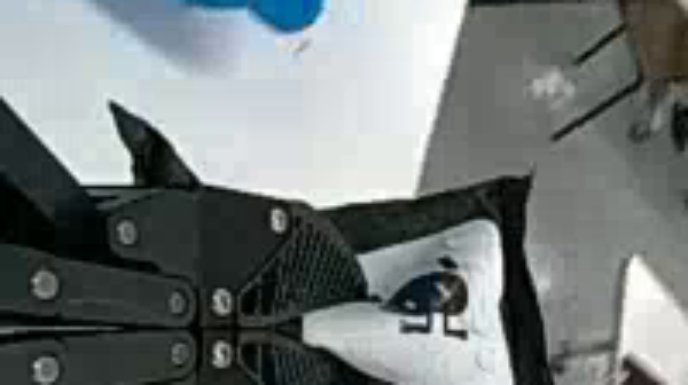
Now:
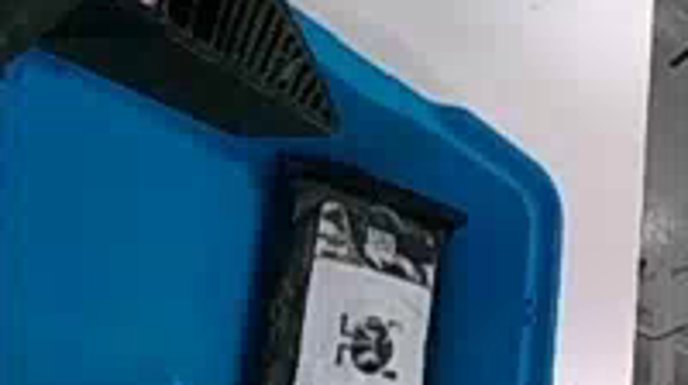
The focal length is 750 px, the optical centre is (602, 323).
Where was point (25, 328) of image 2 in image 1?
out of view
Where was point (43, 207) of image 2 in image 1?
out of view
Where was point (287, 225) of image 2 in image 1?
out of view
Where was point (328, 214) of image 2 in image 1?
out of view
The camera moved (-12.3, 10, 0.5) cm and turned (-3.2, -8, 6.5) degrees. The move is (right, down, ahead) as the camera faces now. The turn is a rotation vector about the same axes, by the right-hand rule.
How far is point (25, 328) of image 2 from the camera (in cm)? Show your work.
Same point in image 1: out of view, so can't triangulate
Depth ≈ 23.8 cm
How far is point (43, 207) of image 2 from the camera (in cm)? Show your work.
Same point in image 1: out of view, so can't triangulate
Depth ≈ 24.6 cm
